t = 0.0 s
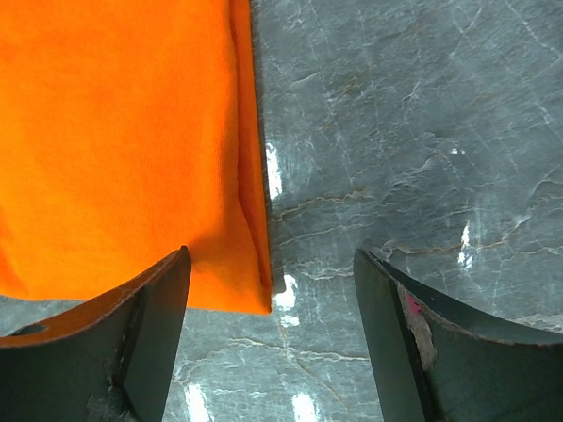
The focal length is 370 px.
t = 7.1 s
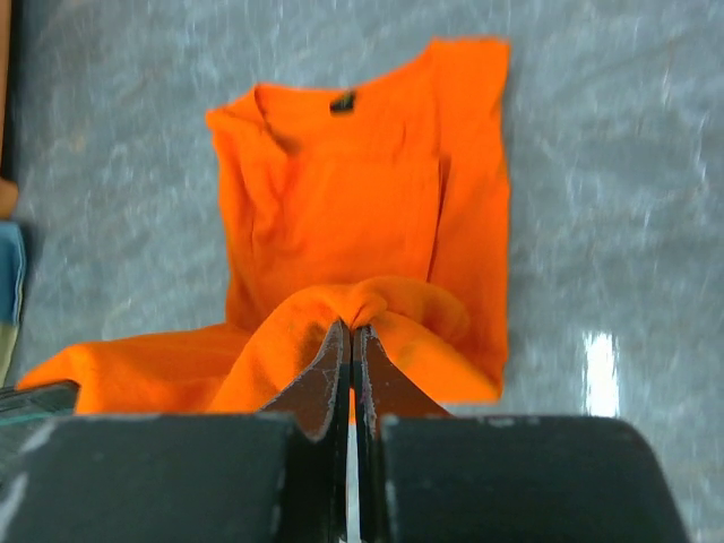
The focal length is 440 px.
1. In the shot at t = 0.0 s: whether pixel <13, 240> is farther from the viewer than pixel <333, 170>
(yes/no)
Yes
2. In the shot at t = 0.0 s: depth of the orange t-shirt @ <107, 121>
The camera is 15.0 centimetres from the orange t-shirt @ <107, 121>.
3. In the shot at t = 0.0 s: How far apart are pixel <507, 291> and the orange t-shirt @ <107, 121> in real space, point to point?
17.1 centimetres or so.
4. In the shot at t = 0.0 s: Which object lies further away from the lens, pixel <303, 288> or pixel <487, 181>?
The more distant is pixel <303, 288>.
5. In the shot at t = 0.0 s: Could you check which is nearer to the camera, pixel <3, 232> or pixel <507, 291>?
It looks like pixel <507, 291> is nearer.
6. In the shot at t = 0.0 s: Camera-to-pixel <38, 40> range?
Around 15.8 centimetres.
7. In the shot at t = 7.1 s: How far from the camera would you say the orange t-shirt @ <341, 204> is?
31.7 centimetres or so.
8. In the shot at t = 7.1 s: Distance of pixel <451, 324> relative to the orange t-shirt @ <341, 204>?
About 11.9 centimetres, straight-line.
